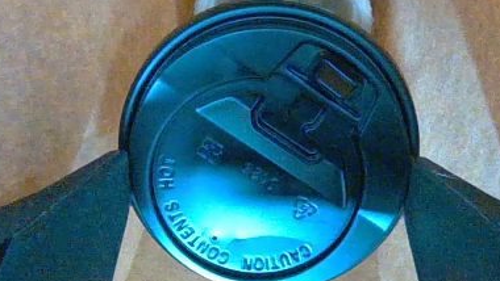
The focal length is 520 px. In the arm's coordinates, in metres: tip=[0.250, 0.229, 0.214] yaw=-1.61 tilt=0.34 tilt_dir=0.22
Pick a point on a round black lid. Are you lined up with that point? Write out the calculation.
Round black lid: at (267, 147)
Where the gripper would land: (264, 164)
Error right in the image ≈ 0.001 m
Error up in the image ≈ 0.008 m
Image right, in the arm's axes = (cos(yaw), sin(yaw)) = (cos(-1.61), sin(-1.61)) = (-0.039, -0.999)
Image up, in the arm's axes = (-sin(yaw), cos(yaw)) = (0.999, -0.039)
Move = error right × image right + error up × image up = 0.001 × (-0.039, -0.999) + 0.008 × (0.999, -0.039) = (0.008, -0.001) m
Goal = tip + move = (0.250, 0.229) + (0.008, -0.001) = (0.258, 0.228) m
Length of the move = √(0.008² + (-0.001)²) = 0.008 m
Lined up (within 0.02 m)? 0.008 < 0.02, so yes
